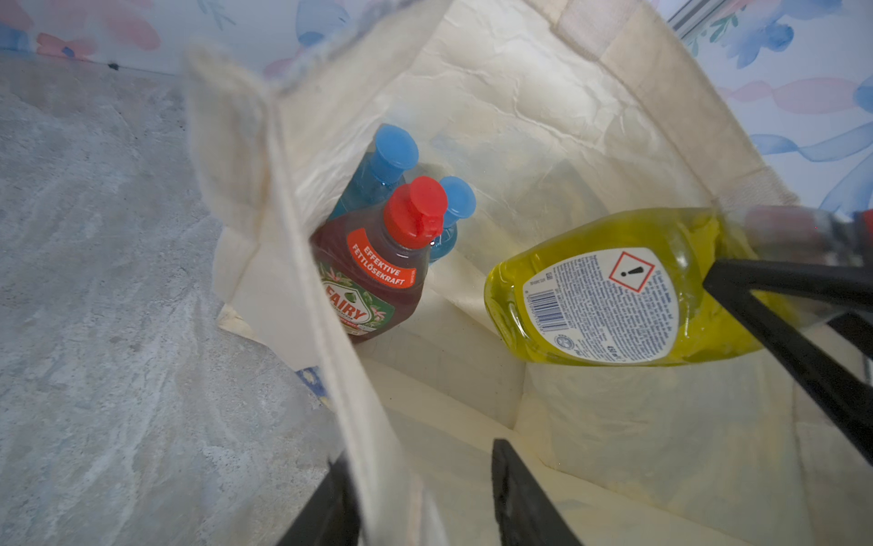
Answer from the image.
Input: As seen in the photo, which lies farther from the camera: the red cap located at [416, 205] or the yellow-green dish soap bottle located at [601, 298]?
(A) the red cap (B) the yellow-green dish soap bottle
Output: B
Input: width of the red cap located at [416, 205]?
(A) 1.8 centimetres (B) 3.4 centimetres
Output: B
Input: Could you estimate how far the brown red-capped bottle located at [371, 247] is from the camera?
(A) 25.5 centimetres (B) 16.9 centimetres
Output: B
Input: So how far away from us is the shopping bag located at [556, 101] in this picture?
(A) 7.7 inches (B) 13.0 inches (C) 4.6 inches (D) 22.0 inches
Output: A
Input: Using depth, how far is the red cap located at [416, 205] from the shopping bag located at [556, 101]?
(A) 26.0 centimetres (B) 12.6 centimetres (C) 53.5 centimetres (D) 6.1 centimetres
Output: B
